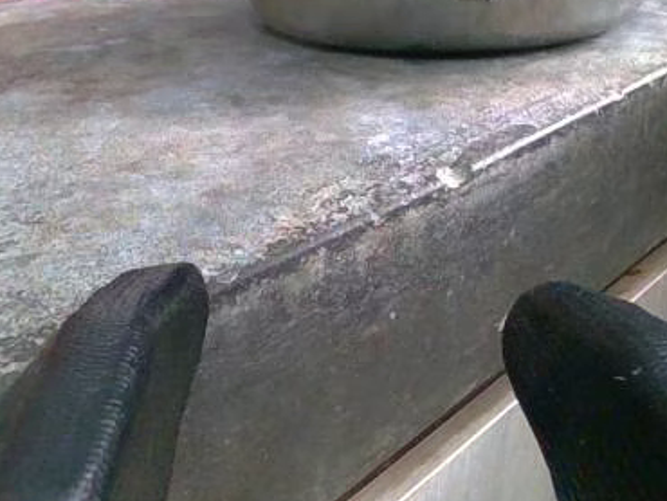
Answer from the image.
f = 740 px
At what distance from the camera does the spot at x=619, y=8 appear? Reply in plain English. Looks like 0.269 m.
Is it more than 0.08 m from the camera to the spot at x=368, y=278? yes
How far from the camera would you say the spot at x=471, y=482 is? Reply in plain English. 0.238 m.
